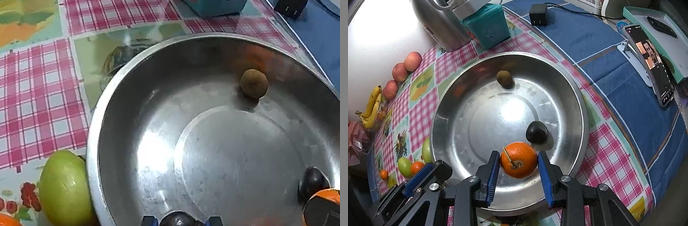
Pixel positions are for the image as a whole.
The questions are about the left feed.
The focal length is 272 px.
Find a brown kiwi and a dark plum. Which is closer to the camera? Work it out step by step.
Brown kiwi: at (254, 82), depth ≈ 22.8 cm
Dark plum: at (313, 182), depth ≈ 19.1 cm
Compare the depths: 19.1 < 22.8
Closer: dark plum
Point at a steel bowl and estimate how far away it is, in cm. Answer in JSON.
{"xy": [337, 104], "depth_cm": 22.3}
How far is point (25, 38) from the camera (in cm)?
22.6
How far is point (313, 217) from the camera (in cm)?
14.0
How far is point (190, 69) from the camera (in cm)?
22.8
